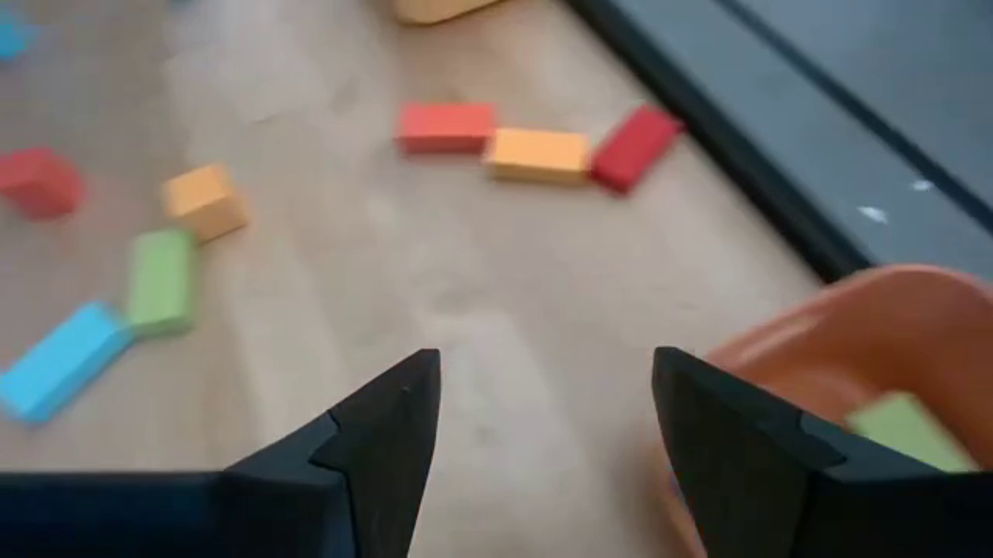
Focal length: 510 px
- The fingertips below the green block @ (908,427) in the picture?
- no
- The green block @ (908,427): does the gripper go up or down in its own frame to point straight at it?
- down
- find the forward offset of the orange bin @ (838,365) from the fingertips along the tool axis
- 11.9 cm
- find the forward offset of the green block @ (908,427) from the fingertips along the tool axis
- 7.9 cm
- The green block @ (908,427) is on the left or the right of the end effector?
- right
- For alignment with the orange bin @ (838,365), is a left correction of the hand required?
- no
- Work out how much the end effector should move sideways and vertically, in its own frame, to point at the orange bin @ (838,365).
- right 15.5 cm and down 6.8 cm
